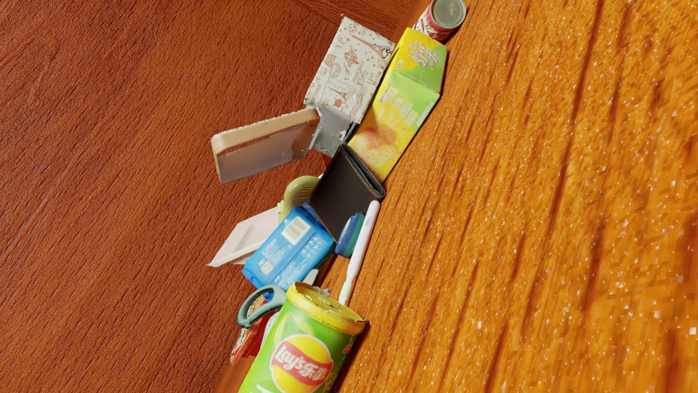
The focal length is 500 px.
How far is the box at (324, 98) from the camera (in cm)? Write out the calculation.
Edge pixels: (223, 183), (384, 37)
Physical span ≈ 29.5 cm
Span in the image = √((384 − 223)² + (183 − 37)²) = 217 px
Distance = focal length × physical span ÷ span in the image = 500 × 29.5 ÷ 217 = 68.0 cm
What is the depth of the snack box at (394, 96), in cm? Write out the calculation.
Edge pixels: (434, 39), (370, 169)
Physical span ≈ 20.5 cm
Span in the image = √((434 − 370)² + (169 − 39)²) = 145 px
Distance = focal length × physical span ÷ span in the image = 500 × 20.5 ÷ 145 = 70.7 cm
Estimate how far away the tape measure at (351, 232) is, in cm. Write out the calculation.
Edge pixels: (361, 211), (344, 257)
Physical span ≈ 6.1 cm
Span in the image = √((361 − 344)² + (257 − 211)²) = 49 px
Distance = focal length × physical span ÷ span in the image = 500 × 6.1 ÷ 49 = 62.2 cm
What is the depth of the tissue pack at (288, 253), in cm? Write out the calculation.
Edge pixels: (318, 221), (257, 288)
Physical span ≈ 14.0 cm
Span in the image = √((318 − 257)² + (288 − 221)²) = 91 px
Distance = focal length × physical span ÷ span in the image = 500 × 14.0 ÷ 91 = 76.9 cm
